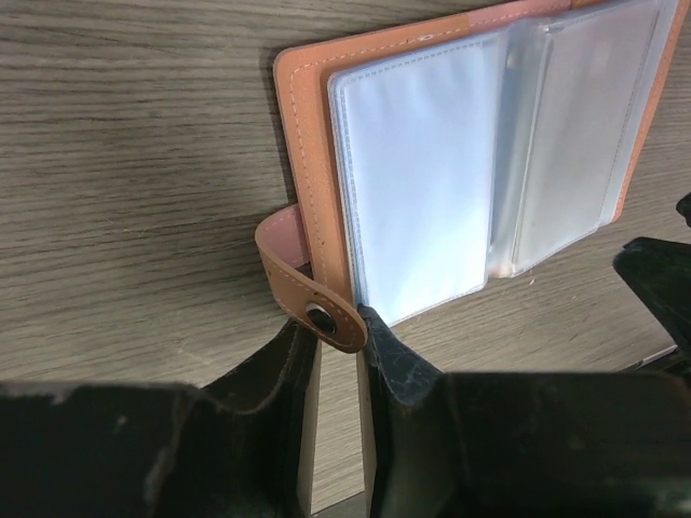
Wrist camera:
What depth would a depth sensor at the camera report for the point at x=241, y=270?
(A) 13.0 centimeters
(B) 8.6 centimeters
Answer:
A
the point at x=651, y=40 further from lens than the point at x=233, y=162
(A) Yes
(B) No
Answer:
A
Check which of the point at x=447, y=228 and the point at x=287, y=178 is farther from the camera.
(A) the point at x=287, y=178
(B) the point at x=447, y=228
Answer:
B
